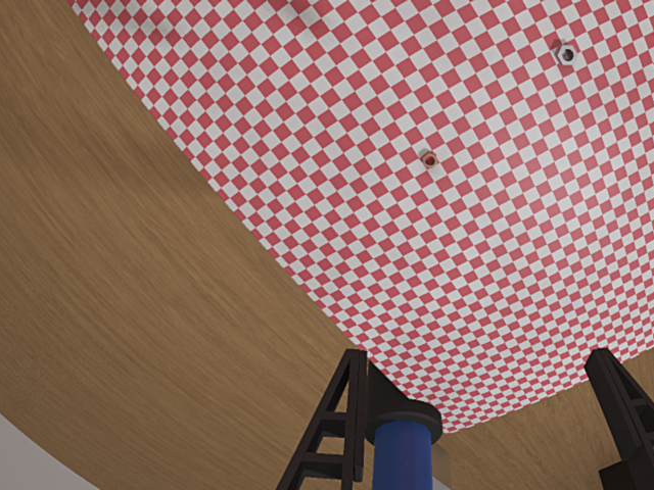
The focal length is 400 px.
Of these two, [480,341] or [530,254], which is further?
[480,341]

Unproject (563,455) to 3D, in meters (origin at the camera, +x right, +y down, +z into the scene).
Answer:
(1.249, 1.154, 1.697)

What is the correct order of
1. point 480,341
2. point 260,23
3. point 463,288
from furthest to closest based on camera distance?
point 480,341 → point 463,288 → point 260,23

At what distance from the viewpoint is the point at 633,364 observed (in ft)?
4.221

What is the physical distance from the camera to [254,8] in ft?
0.735

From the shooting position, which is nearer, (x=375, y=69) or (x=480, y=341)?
(x=375, y=69)

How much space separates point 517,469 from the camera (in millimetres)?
1795

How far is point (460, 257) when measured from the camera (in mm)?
298

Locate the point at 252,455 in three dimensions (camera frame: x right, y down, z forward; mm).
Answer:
(-431, 1161, 2000)

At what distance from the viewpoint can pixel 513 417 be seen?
1.530 m

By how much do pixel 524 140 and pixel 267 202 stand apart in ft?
0.623

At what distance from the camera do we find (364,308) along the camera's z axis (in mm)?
339

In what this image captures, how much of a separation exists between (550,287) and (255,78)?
281 millimetres

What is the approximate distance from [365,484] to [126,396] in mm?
1419

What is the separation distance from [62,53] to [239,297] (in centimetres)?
100.5

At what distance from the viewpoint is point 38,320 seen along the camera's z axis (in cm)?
169.5

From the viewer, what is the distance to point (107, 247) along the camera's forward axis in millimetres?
1337

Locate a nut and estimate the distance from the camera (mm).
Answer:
[431,163], 260 mm
